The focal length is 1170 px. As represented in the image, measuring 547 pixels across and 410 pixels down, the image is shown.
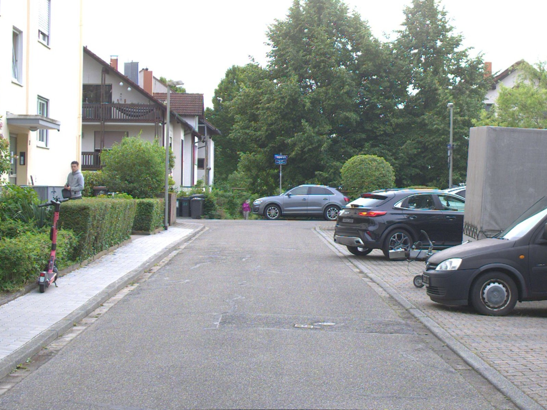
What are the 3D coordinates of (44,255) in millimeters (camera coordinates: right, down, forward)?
(-3012, 654, 15405)

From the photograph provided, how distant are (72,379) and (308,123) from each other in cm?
4571

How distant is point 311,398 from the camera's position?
324 inches

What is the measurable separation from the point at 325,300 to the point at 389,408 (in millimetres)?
7465

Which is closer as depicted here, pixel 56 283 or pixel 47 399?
pixel 47 399

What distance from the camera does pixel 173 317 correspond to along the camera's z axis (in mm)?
13494

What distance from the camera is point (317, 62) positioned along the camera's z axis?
55.2 m

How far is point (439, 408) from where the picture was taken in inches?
318

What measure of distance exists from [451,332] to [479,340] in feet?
2.35

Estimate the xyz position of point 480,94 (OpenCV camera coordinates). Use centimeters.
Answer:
(988, -524, 5583)

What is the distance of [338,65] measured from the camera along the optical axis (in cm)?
5424

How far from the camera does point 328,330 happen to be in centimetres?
1231

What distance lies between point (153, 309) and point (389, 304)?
10.2ft

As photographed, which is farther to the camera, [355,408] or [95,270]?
[95,270]

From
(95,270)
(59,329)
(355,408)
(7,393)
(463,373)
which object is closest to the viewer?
(355,408)

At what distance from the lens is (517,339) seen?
12047 mm

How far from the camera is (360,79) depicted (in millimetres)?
53654

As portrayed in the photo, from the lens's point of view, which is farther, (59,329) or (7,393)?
(59,329)

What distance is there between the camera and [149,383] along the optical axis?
8.87m

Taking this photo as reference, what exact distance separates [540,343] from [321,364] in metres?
2.82

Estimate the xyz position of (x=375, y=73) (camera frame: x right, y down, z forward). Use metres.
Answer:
(5.03, -6.42, 57.46)

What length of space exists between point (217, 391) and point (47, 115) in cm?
1984

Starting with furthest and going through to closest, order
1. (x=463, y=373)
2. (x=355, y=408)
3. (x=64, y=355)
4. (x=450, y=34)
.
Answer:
(x=450, y=34) > (x=64, y=355) > (x=463, y=373) > (x=355, y=408)
